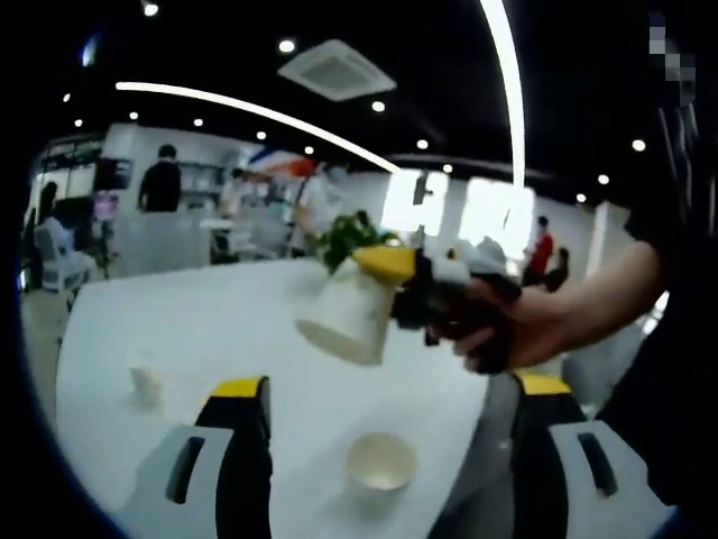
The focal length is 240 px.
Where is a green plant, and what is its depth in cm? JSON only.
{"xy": [350, 233], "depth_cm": 85.8}
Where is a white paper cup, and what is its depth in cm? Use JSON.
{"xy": [344, 322], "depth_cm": 16.9}
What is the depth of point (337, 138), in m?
3.891
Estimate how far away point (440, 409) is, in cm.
40.2
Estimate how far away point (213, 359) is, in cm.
38.1
